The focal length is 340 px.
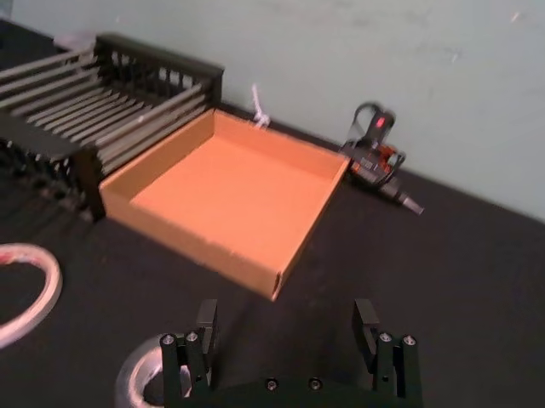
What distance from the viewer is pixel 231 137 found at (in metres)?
0.46

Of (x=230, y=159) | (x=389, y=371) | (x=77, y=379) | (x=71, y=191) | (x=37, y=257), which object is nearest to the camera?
(x=389, y=371)

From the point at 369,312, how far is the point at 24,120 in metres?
0.34

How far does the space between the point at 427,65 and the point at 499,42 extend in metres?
0.07

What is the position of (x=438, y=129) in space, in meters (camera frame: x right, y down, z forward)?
(0.220, -0.106, 0.445)

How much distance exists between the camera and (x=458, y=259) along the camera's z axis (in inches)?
13.98

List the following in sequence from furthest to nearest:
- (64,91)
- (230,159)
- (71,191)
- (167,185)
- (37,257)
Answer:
(64,91) → (230,159) → (167,185) → (71,191) → (37,257)

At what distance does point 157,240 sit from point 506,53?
0.43 m

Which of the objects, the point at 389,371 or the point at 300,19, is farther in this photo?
the point at 300,19

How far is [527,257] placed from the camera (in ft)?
1.21

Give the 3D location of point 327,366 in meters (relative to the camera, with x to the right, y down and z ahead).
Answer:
(0.041, 0.121, 0.256)

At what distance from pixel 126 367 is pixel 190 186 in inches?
8.40

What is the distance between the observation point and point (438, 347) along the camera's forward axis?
27.8 cm

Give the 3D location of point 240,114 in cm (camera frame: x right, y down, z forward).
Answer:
(-5.4, -15.1, 53.4)

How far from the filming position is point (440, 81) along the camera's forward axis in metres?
0.41

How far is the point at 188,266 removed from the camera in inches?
12.19

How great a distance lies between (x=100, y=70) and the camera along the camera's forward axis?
50.1 cm

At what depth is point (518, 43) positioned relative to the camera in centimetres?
36.0

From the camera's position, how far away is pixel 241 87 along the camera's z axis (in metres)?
0.55

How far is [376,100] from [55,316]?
0.44 metres

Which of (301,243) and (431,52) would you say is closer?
(301,243)

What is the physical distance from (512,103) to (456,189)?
0.12m

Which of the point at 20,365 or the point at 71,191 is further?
the point at 71,191
